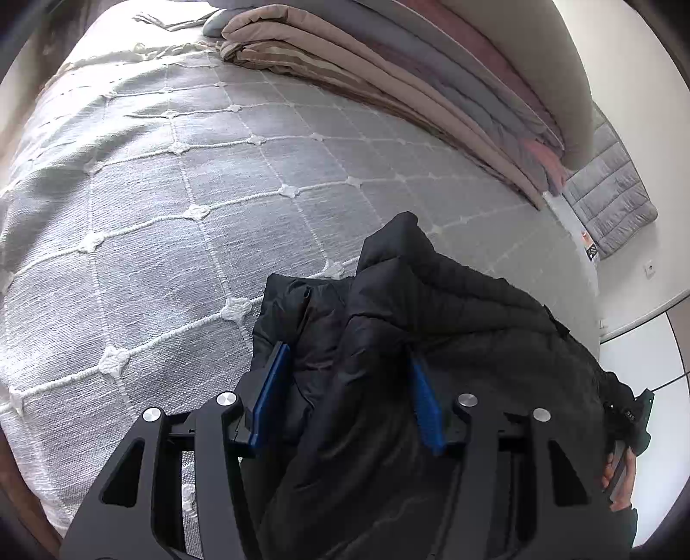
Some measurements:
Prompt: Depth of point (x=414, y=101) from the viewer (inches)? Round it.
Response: Roughly 14 in.

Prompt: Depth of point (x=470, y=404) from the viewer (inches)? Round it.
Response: Roughly 3 in.

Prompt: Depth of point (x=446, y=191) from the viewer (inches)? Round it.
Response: Roughly 12 in.

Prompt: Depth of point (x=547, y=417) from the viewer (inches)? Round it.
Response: Roughly 2 in.

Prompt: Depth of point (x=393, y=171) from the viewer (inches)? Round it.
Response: Roughly 10 in.

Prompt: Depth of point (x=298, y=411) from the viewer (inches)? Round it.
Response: Roughly 4 in.

